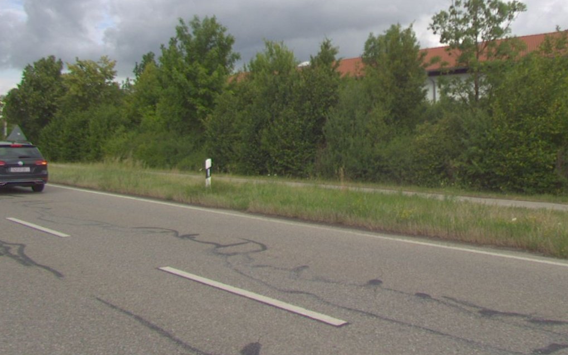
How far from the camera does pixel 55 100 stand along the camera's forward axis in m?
46.5

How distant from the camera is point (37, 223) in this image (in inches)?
433

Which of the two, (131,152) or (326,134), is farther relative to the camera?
(131,152)

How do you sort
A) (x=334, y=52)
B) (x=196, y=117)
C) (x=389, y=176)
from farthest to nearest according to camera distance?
(x=196, y=117), (x=334, y=52), (x=389, y=176)

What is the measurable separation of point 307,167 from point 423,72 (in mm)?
6127

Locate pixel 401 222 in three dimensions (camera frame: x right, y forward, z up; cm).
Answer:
(196, 917, -74)

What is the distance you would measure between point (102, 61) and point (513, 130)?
35.6m

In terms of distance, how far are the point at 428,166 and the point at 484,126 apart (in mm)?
2327

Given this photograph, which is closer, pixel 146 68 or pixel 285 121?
pixel 285 121

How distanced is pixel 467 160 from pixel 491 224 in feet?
26.5

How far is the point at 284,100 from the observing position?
945 inches

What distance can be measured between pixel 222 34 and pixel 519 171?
20.6 meters

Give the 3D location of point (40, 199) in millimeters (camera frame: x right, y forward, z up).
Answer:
(-6726, 16507, -549)

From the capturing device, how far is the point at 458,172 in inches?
676

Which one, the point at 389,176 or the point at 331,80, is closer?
the point at 389,176

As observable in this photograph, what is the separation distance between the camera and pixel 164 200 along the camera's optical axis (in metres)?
14.8

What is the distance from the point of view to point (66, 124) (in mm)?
40020

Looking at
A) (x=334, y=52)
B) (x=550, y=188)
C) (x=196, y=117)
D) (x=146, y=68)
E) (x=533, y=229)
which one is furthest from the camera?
(x=146, y=68)

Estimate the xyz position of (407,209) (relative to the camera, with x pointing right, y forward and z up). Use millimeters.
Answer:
(2482, 10993, -622)

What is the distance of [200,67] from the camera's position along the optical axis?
100ft

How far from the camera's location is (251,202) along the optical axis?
12772 mm

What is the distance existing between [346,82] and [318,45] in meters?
4.16

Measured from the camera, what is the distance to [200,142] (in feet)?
102
